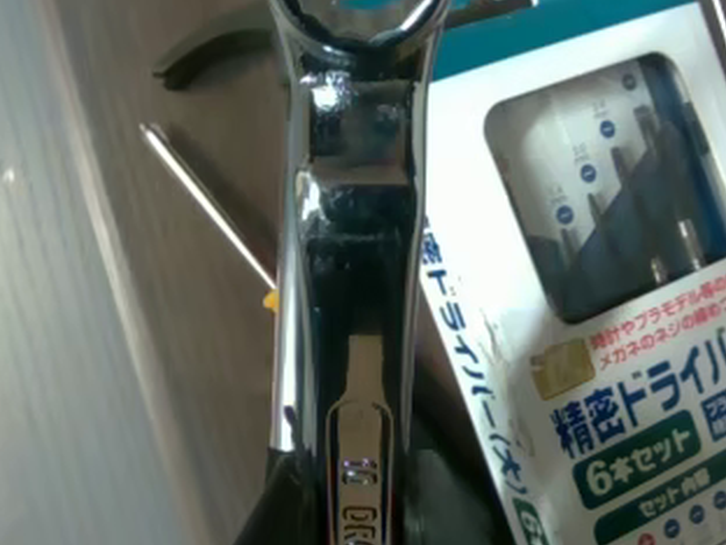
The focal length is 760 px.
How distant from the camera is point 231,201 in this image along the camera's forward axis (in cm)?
18.6

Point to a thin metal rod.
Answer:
(205, 206)

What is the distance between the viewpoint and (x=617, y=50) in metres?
0.149

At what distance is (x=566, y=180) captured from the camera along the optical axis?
151 mm

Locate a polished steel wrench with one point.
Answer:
(357, 222)

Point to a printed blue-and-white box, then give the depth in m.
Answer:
(664, 404), 0.149 m

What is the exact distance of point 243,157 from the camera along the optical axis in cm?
18.5

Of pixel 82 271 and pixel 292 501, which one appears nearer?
pixel 292 501

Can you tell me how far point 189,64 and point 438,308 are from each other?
0.090 metres

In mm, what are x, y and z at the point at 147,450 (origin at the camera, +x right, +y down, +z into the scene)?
(-53, 44, 187)

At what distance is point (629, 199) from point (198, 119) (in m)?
0.102

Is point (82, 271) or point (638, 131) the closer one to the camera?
point (638, 131)

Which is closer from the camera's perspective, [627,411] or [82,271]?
[627,411]

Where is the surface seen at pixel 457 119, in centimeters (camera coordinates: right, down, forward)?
(1.8, -3.0, 14.7)

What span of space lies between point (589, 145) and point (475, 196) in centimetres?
2.6

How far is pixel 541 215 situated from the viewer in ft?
0.488

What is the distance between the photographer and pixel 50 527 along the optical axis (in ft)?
0.614

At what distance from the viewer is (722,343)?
0.504 ft

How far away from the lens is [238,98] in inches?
7.27
